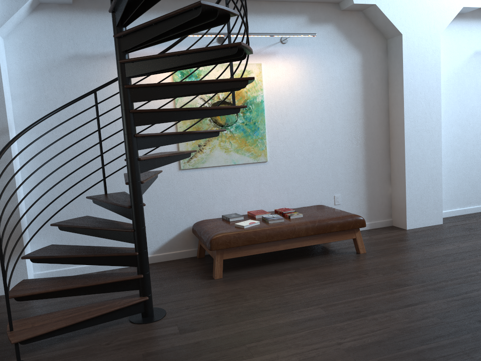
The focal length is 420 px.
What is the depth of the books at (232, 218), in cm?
486.4
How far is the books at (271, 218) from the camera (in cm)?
463.3
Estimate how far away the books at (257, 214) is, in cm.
494.1
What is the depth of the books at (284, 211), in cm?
504.2
